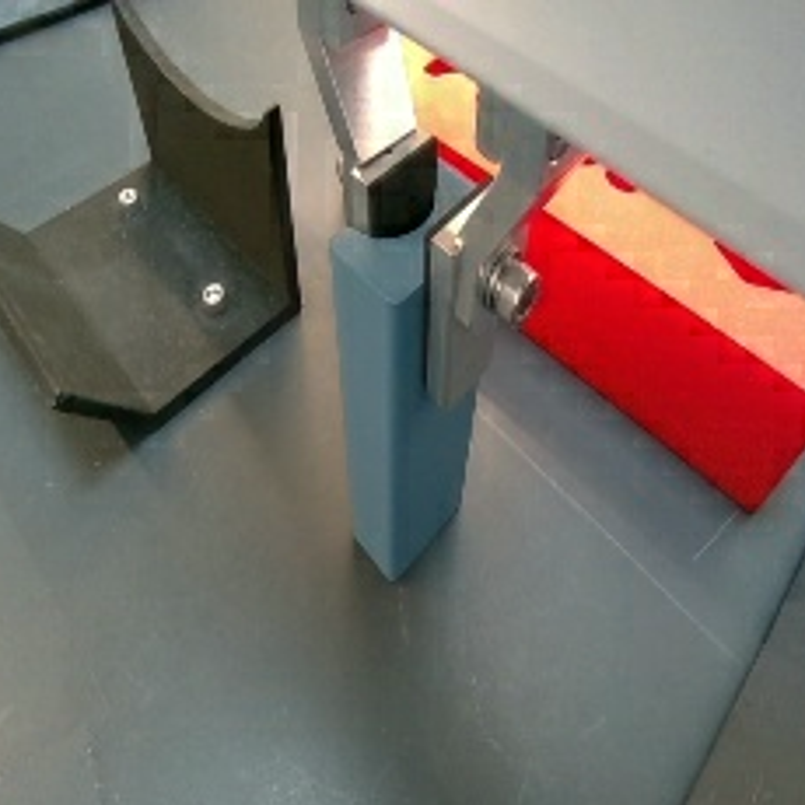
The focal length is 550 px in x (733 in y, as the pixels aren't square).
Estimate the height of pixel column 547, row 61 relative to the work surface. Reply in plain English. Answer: It's 5.7 inches up.
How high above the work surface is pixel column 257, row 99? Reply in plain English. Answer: It's 0.0 inches up.
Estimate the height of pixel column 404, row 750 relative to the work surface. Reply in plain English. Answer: It's 0.0 inches up.
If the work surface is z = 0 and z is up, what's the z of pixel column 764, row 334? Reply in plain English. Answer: Its height is 1.9 inches.
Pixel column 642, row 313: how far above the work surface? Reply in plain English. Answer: Its height is 1.5 inches.
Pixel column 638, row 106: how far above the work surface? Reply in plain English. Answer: Its height is 5.8 inches.
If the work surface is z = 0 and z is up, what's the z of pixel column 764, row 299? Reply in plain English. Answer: Its height is 2.0 inches.
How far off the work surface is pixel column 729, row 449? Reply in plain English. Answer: Its height is 0.6 inches.
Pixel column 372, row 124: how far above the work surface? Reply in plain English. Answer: It's 4.4 inches up.
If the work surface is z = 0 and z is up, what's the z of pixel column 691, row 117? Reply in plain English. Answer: Its height is 5.8 inches.
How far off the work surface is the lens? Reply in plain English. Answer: The camera is at 7.1 inches.
